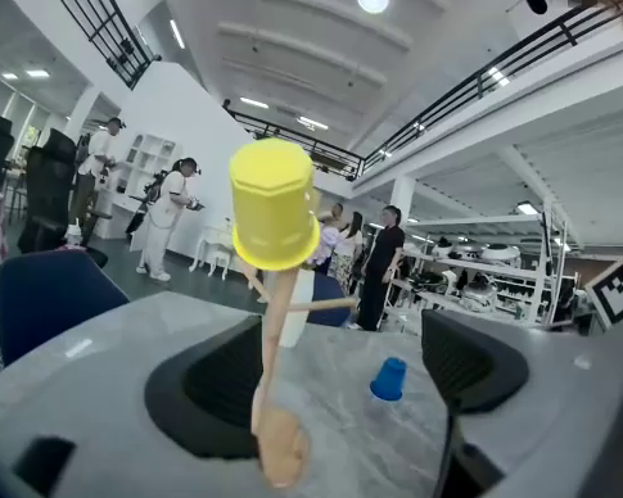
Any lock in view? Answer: Nope
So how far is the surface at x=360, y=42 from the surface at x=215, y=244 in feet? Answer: Roughly 19.1 ft
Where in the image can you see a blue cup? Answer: x=388, y=379
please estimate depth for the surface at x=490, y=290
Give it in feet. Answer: Roughly 4.5 ft
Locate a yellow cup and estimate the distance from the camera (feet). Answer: x=271, y=206, 0.4 ft
